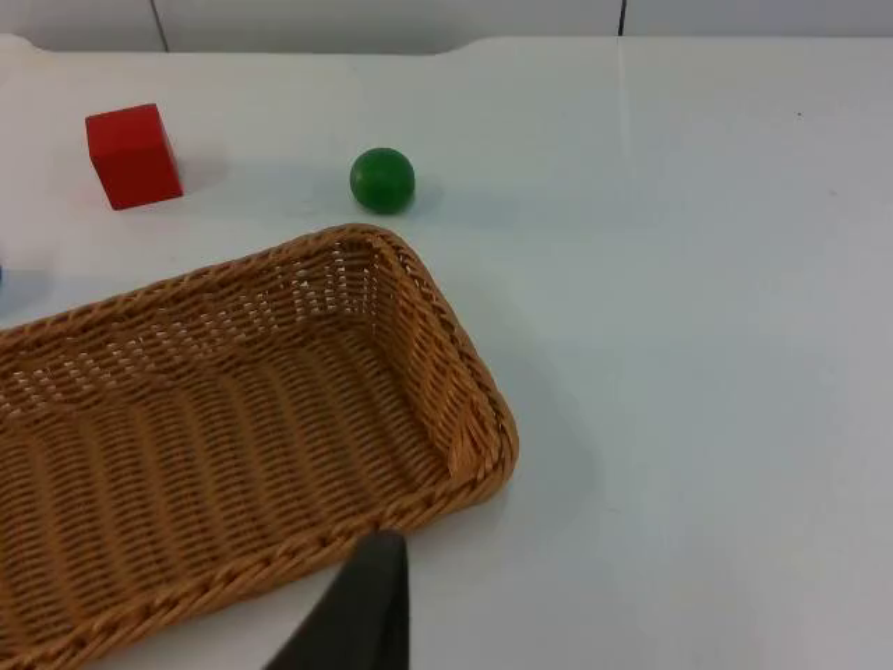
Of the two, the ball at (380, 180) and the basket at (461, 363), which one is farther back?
The ball.
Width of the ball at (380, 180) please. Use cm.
Approx. 4.5 cm.
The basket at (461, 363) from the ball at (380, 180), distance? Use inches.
Approx. 8.0 in.
